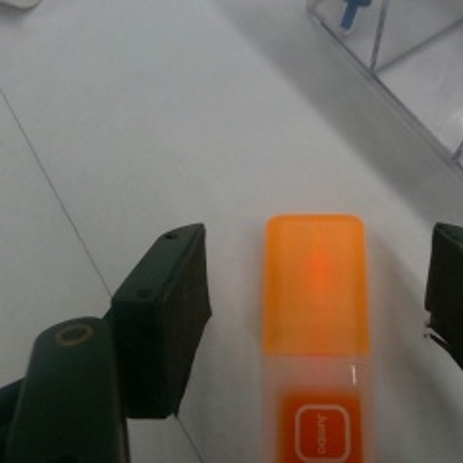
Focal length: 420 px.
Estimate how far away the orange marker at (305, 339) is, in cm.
10.1
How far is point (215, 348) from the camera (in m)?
0.118
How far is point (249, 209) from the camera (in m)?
0.131
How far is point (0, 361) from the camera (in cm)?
12.0
